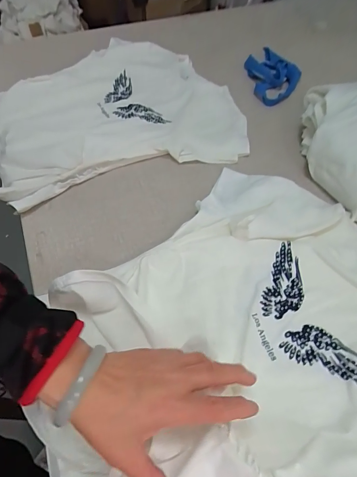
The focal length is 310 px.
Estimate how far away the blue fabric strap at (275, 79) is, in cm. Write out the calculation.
Opposite edges: (250, 54), (290, 94)
Physical size ~ 12.7 cm
Apparent size = sqrt((290 - 250)**2 + (94 - 54)**2) = 57 px
Depth = focal length * physical size / apparent size = 310 * 12.7 / 57 = 69.1 cm
